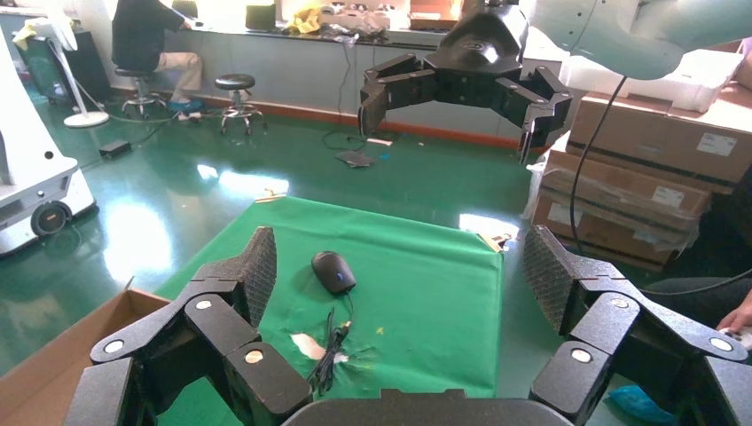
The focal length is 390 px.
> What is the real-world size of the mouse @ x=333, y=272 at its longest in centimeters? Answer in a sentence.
The longest measurement of the mouse @ x=333, y=272 is around 9.4 centimetres.
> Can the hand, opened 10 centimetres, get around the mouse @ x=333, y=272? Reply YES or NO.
YES
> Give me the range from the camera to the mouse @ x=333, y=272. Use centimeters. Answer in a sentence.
Relative to the camera, the mouse @ x=333, y=272 sits at a depth of 69.6 centimetres.
